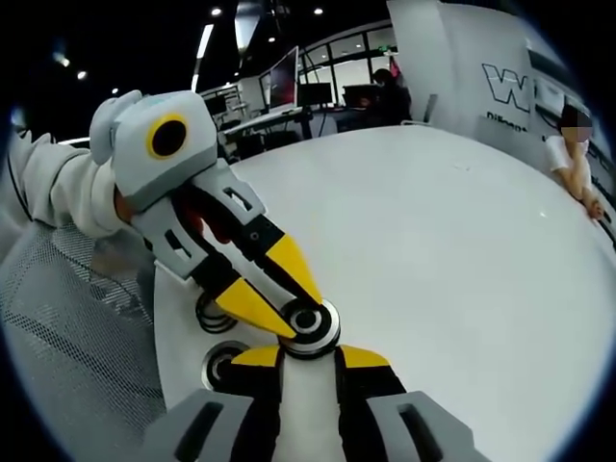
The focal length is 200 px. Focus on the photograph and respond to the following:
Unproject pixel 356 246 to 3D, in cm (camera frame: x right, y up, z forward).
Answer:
(4.5, -0.2, 19.3)

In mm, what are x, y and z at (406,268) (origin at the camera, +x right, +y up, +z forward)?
(84, -20, 163)

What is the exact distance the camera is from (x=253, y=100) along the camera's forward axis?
3.51m

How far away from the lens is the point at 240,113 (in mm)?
3030

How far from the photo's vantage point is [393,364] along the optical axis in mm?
106

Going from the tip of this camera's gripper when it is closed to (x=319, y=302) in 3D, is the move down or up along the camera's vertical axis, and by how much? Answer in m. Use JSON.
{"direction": "up", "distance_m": 0.026}

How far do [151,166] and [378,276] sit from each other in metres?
0.18

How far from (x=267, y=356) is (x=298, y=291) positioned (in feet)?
0.16

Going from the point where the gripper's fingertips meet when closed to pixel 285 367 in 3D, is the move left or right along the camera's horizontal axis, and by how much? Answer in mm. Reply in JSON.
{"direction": "left", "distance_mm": 20}

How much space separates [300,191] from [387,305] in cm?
21.9

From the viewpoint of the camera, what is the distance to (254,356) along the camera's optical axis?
0.09 meters

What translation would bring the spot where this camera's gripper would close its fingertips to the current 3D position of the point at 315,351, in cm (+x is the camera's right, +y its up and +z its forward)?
(-0.1, -0.2, -1.6)

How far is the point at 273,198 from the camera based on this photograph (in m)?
0.30

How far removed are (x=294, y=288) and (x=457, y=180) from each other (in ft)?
1.14

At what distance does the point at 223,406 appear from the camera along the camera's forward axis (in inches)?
1.87

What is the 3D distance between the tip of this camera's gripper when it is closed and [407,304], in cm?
7.2

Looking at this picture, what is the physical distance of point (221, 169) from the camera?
13.7cm

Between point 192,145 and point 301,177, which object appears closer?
point 192,145

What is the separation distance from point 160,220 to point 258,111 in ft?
15.51

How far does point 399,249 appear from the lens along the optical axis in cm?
18.1

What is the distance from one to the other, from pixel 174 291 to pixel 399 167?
400 millimetres

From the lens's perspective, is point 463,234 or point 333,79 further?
point 333,79

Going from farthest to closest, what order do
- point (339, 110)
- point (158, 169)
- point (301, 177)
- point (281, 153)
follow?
point (339, 110) > point (281, 153) > point (301, 177) > point (158, 169)

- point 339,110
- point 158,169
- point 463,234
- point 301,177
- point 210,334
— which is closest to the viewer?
point 158,169

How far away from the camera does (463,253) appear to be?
0.532ft

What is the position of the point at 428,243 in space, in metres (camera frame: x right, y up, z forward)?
(0.119, 0.001, 0.181)
